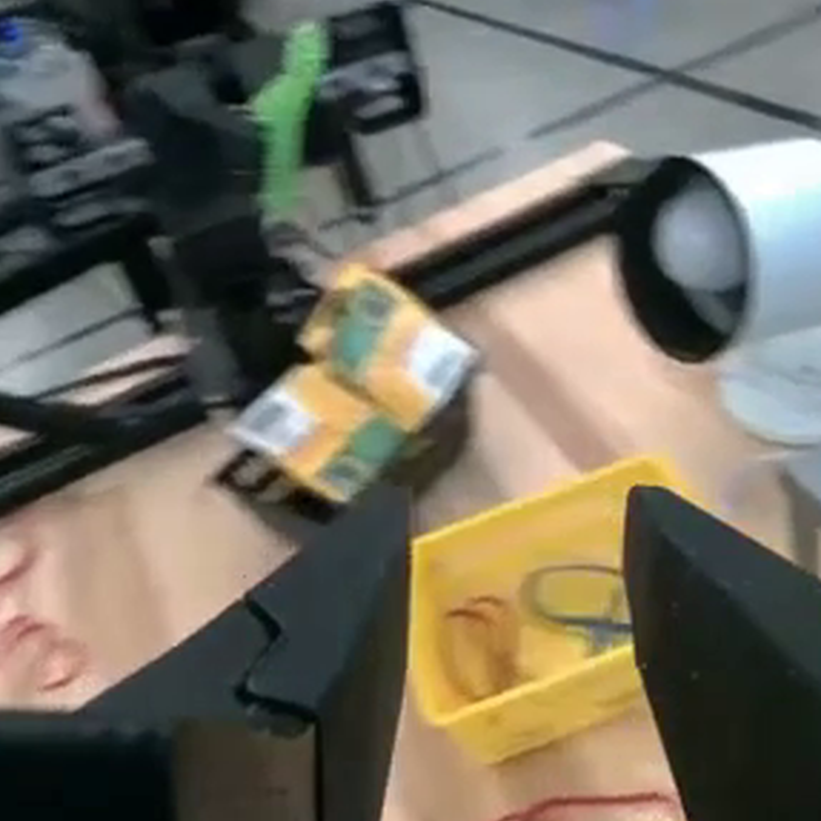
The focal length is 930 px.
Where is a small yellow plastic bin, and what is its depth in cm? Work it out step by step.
Location: (553, 530)
Edges: (516, 500), (599, 720)
Size in the image = sqrt((599 - 516)^2 + (720 - 500)^2) = 235 px
Physical size ≈ 11.6 cm
Depth = focal length * physical size / size in the image = 930 * 11.6 / 235 = 45.9 cm
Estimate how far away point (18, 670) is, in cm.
57.4
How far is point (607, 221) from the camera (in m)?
0.807
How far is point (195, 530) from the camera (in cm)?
63.8
